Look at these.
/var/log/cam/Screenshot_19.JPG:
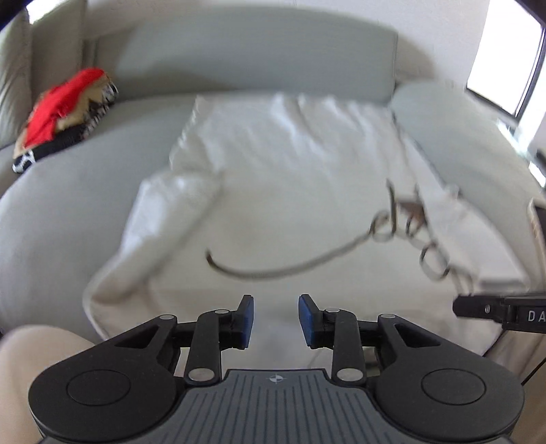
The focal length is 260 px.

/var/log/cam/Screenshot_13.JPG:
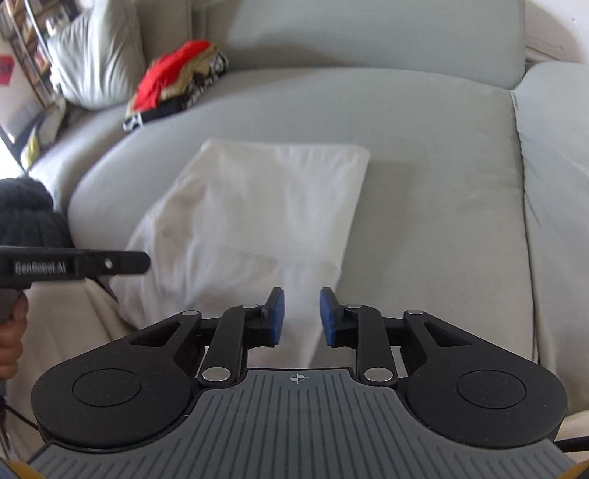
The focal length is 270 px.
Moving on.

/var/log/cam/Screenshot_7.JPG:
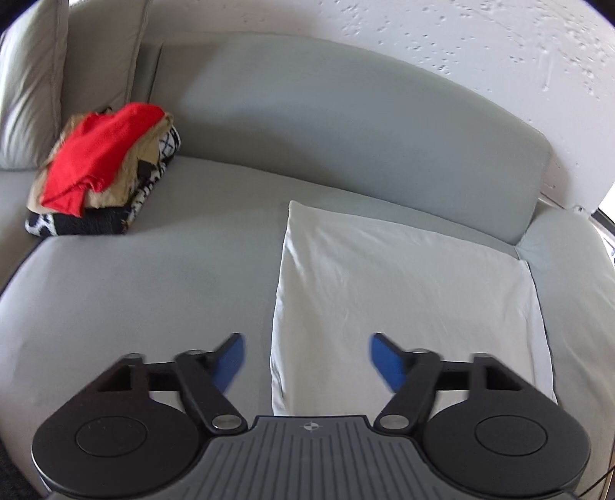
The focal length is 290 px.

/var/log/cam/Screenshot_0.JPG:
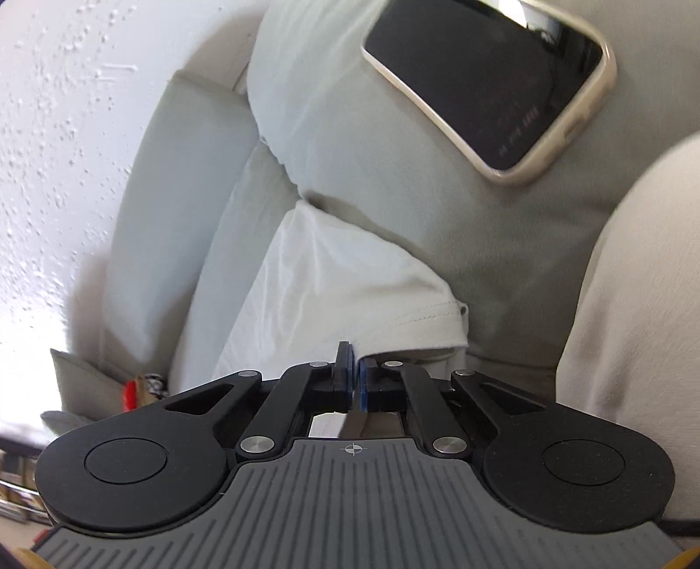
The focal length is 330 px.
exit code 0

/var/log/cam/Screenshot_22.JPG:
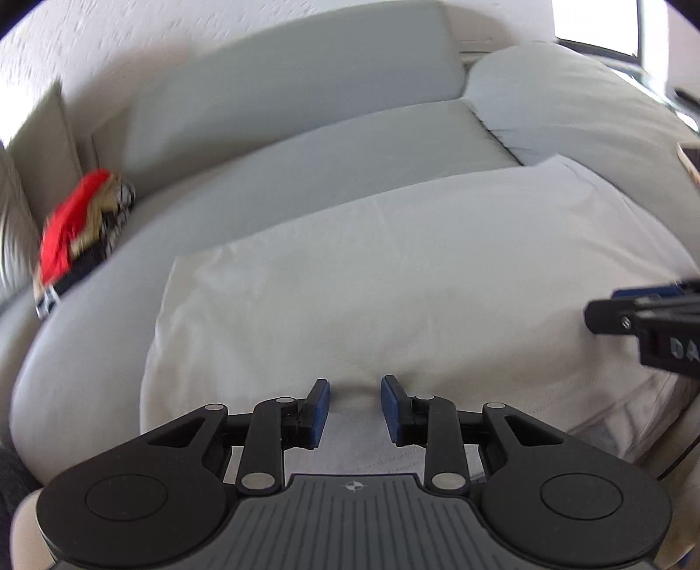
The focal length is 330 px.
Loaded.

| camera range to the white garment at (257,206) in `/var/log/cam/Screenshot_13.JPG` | 27.9 centimeters. |
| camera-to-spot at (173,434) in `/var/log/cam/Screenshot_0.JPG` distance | 5.6 centimeters. |
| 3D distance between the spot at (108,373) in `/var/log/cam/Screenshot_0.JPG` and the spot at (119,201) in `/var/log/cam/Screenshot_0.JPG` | 55.4 centimeters. |
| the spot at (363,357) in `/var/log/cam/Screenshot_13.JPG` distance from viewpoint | 6.4 centimeters. |
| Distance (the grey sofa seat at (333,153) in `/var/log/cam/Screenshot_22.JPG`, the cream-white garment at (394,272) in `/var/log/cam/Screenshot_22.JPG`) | 28.3 centimeters. |
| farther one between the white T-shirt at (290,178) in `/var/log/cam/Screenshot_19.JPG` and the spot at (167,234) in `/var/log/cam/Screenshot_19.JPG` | The white T-shirt at (290,178) in `/var/log/cam/Screenshot_19.JPG`. |
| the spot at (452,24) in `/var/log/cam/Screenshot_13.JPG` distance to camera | 36.4 centimeters. |
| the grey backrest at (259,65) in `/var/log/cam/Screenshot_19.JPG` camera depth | 51.0 centimeters. |
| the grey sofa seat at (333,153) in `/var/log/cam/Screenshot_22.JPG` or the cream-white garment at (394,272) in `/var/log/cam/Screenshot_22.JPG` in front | The cream-white garment. |
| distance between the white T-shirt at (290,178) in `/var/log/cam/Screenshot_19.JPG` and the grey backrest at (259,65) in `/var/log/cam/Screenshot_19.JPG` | 41.6 centimeters. |
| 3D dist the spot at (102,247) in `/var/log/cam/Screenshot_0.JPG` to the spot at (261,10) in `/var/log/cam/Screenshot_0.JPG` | 66.9 centimeters. |
